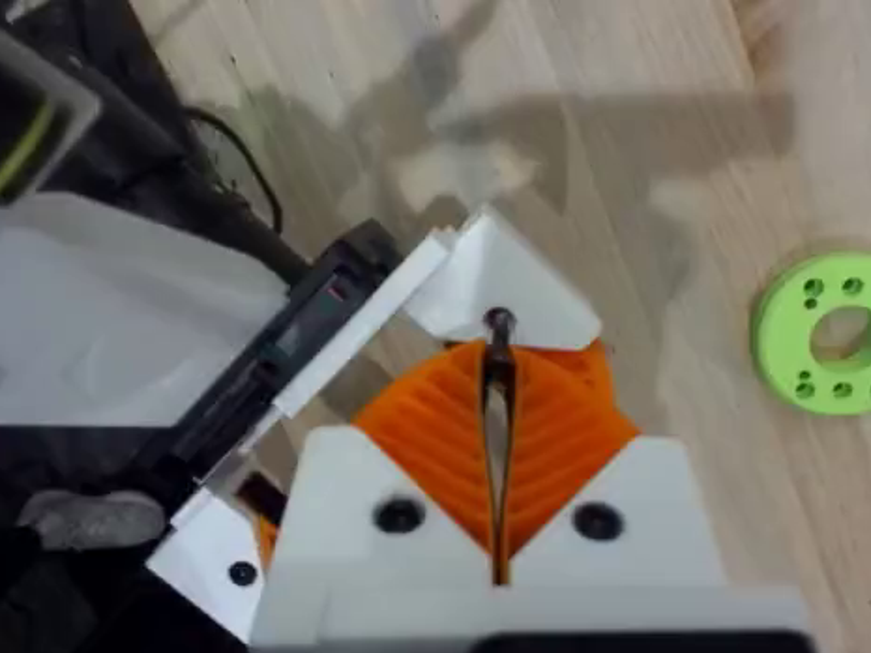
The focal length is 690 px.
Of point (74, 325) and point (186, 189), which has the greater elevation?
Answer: point (74, 325)
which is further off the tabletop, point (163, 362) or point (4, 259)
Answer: point (4, 259)
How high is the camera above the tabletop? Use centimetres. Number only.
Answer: 38.1
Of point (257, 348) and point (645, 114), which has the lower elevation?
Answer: point (645, 114)
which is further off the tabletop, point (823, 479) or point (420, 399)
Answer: point (420, 399)
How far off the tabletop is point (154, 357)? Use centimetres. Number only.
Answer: 22.0
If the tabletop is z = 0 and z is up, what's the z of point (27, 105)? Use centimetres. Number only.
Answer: 28.0
